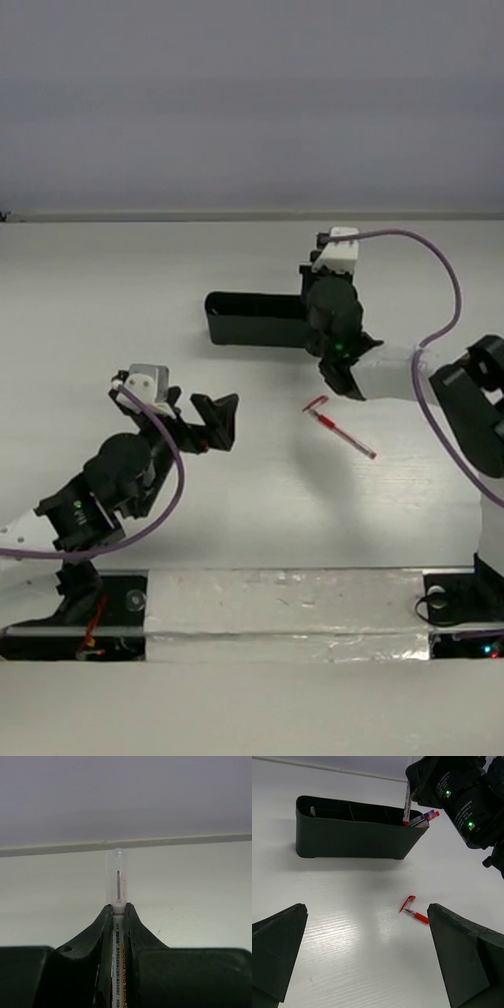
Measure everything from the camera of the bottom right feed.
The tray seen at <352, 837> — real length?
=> About 22 cm, I think.
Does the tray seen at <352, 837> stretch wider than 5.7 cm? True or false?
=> True
